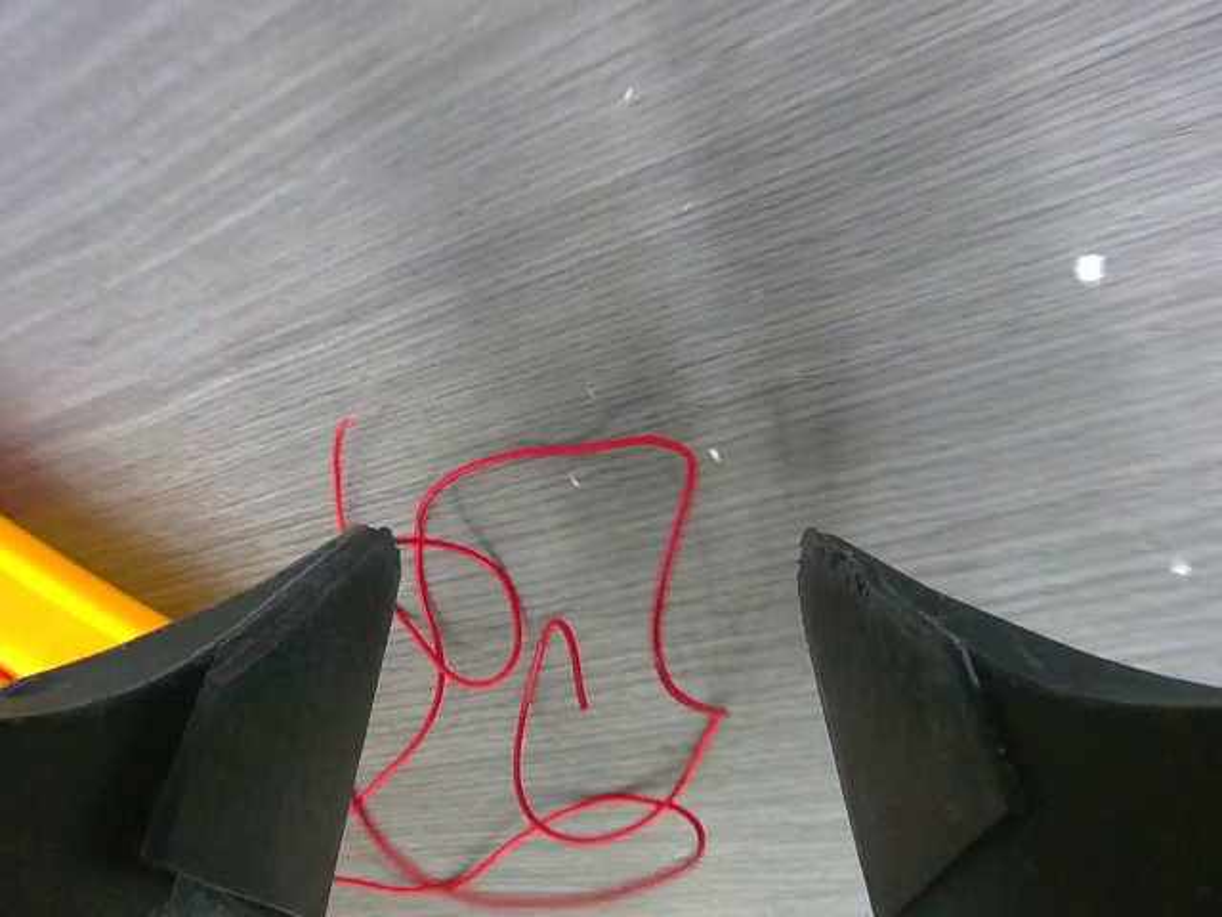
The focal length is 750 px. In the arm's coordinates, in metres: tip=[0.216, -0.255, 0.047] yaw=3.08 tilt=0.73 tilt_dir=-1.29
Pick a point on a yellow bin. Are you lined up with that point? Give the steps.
Yellow bin: at (62, 616)
Spot straight below the gripper: (632, 516)
Offset right in the image: about -0.145 m
Offset up in the image: about -0.030 m
Image right, in the arm's axes = (cos(yaw), sin(yaw)) = (cos(3.08), sin(3.08)) = (-0.998, 0.062)
Image up, in the arm's axes = (-sin(yaw), cos(yaw)) = (-0.062, -0.998)
Move = offset right * image right + offset up * image up = -0.145 * (-0.998, 0.062) + (-0.030) * (-0.062, -0.998) = (0.147, 0.021) m
Goal = tip + move = (0.216, -0.255) + (0.147, 0.021) = (0.363, -0.234) m
Length of the move = sqrt(0.147^2 + 0.021^2) = 0.148 m
Lined up (within 0.02 m)? 0.148 >= 0.02, so no
